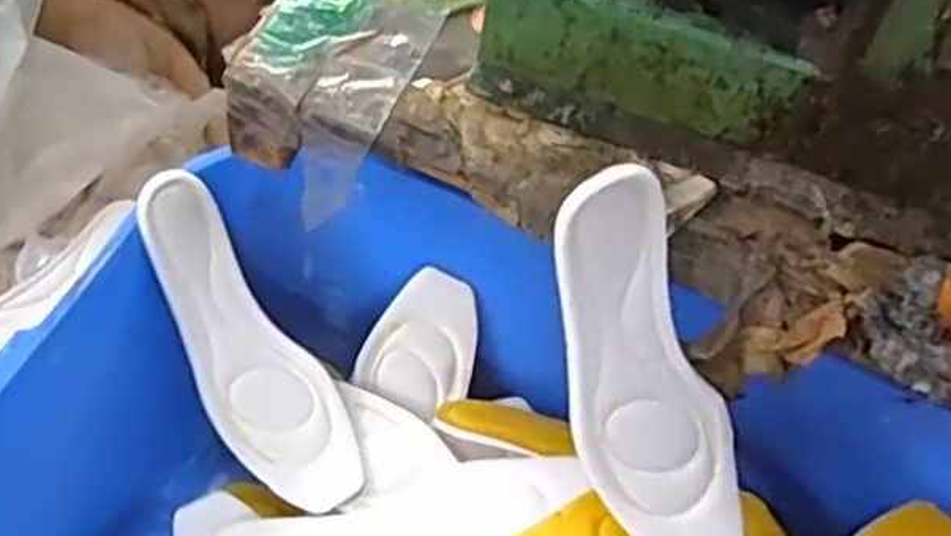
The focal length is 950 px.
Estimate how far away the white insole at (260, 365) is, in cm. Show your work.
Endpoints: (140, 193), (346, 502)
True size ≈ 24.6 cm
Apparent size = √((346 - 140)² + (502 - 193)²) = 371 px
Distance = focal length · true size / apparent size = 950 · 24.6 / 371 = 63.0 cm
